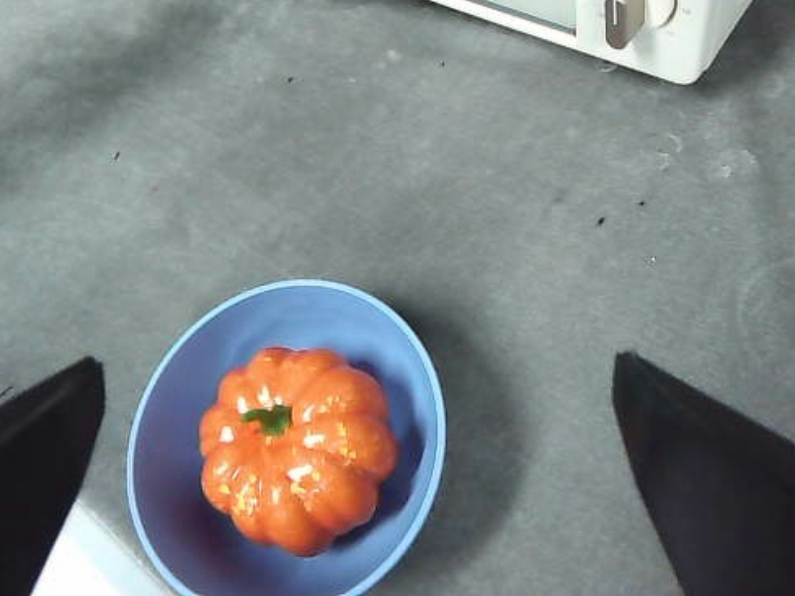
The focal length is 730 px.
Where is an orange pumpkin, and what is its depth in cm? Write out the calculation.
Position in the image: (297, 440)
Edges: (251, 537), (341, 358)
Span in the image = sqrt((341 - 251)^2 + (537 - 358)^2) = 200 px
Actual span: about 7.8 cm
Distance from the camera = focal length * actual span / span in the image = 730 * 7.8 / 200 = 28.5 cm
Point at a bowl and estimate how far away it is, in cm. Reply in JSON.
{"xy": [196, 547], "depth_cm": 30.4}
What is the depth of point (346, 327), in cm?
34.7
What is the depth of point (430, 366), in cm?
29.4
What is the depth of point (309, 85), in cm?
46.5
